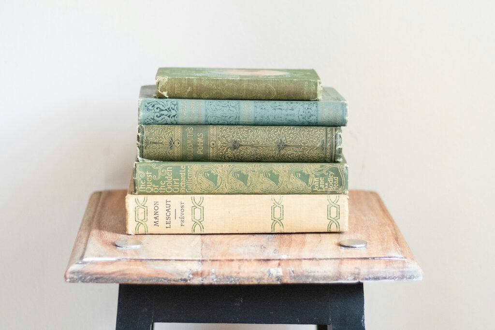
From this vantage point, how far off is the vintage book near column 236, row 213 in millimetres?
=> 768
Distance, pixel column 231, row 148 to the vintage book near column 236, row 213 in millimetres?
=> 61
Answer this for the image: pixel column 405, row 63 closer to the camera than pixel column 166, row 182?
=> No
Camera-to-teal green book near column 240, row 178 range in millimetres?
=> 764
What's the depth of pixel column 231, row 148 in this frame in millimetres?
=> 767
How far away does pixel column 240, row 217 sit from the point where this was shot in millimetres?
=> 769
